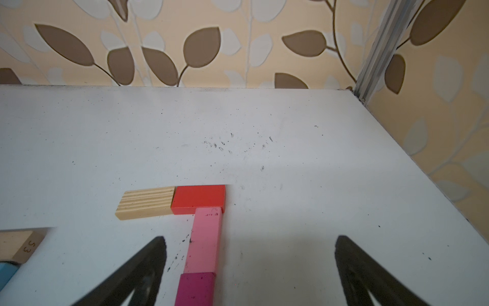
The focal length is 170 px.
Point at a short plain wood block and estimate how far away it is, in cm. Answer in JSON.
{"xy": [143, 203], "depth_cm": 20.9}
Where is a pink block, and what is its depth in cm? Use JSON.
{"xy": [202, 253], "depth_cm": 17.1}
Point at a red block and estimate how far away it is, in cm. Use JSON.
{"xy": [192, 196], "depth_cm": 21.7}
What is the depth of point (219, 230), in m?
0.19
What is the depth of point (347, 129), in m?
0.35
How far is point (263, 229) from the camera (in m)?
0.20
